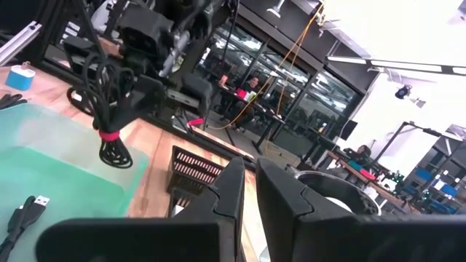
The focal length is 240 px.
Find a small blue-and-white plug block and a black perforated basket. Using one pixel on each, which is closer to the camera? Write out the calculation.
Small blue-and-white plug block: at (22, 73), depth ≈ 45.9 cm
Black perforated basket: at (201, 172), depth ≈ 54.2 cm
Comparison: 45.9 < 54.2
Closer to the camera: small blue-and-white plug block
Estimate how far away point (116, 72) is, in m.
0.249
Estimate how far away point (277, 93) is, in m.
4.213
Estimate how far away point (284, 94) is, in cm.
423.0
